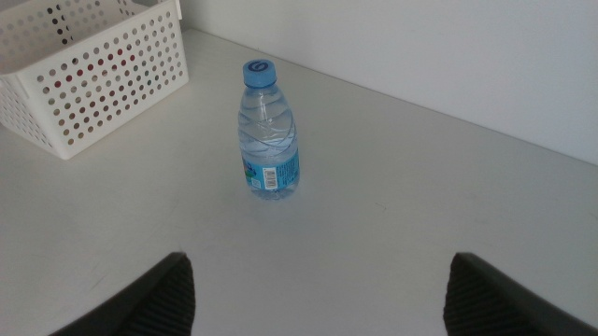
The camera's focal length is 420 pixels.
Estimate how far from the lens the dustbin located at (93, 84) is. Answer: approx. 54.7 cm
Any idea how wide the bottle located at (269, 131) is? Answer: approx. 6.1 cm
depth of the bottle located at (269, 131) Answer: approx. 43.2 cm
